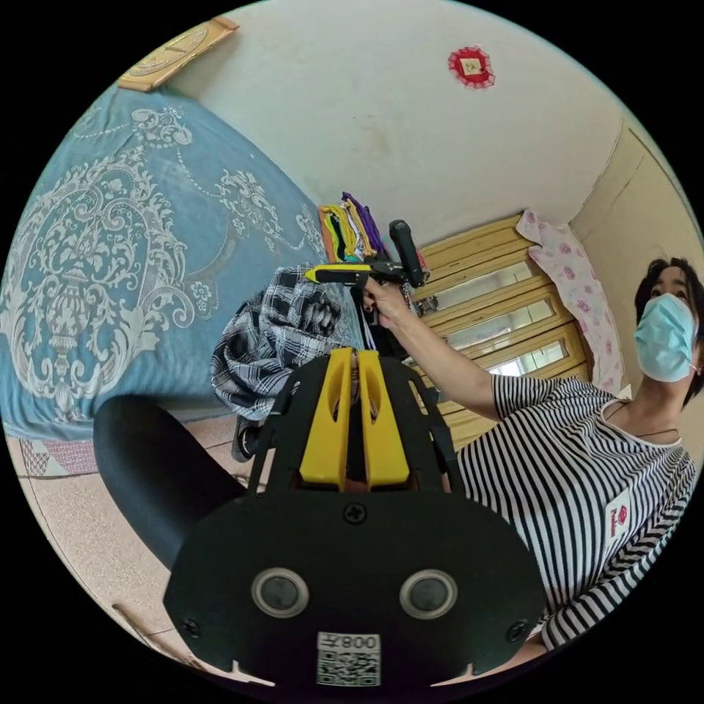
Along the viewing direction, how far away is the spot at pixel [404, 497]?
approximately 5.2 cm
